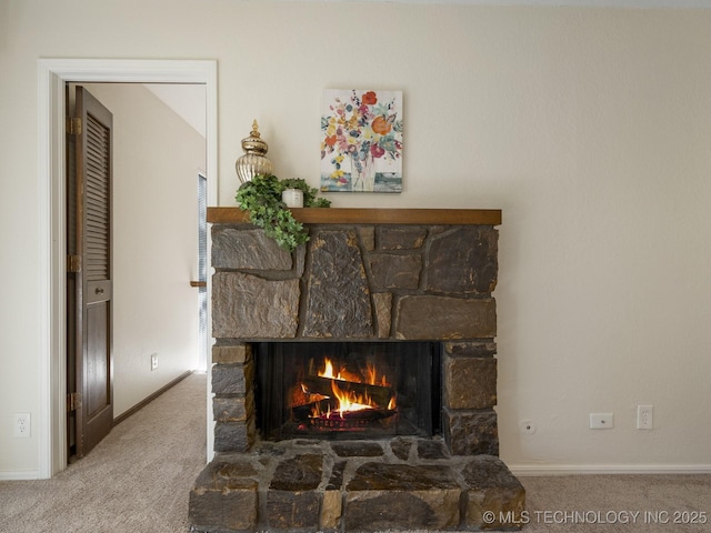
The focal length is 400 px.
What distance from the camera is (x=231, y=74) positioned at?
2.04 meters

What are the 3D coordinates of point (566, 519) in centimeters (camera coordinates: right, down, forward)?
(92, 110, 174)

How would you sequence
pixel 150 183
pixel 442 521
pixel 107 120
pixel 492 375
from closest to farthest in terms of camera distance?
pixel 442 521 < pixel 492 375 < pixel 107 120 < pixel 150 183

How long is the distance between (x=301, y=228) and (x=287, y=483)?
1.07m

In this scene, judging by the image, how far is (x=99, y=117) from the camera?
2.37 metres

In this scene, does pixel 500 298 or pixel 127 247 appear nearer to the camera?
pixel 500 298

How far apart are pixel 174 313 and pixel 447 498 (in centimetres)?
283

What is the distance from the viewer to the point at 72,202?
2.16 metres

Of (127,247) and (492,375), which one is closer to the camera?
(492,375)

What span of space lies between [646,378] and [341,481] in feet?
5.55

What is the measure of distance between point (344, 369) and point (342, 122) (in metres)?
1.27

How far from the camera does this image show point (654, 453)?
6.97 ft

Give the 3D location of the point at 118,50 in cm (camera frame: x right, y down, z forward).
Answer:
(-120, -109, 202)

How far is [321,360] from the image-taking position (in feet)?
6.88

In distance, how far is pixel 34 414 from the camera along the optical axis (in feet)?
6.69

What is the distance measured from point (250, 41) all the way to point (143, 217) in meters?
1.70

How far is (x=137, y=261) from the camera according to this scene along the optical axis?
2998 millimetres

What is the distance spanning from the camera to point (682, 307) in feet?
6.97

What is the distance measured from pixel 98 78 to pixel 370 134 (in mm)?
1428

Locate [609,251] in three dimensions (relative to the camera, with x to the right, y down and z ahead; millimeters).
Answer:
(1334, -79, 2102)

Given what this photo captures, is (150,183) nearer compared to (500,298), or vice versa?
(500,298)

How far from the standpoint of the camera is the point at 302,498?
1.58 m

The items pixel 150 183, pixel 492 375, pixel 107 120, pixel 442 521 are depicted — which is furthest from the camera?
pixel 150 183
